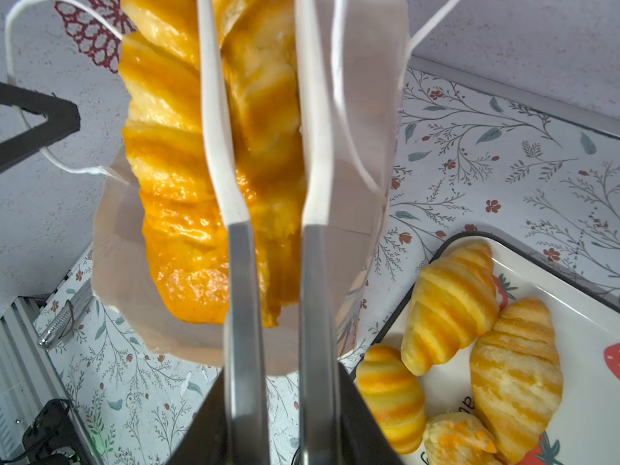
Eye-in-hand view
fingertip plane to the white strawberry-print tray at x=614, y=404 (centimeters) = 9.4
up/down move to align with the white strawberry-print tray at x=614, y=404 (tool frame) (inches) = 6.8 down
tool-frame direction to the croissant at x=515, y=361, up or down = down
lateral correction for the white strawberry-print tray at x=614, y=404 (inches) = 12.2 right
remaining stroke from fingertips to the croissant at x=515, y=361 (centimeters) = 10.9
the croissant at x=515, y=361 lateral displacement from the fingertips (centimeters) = 21.4 right
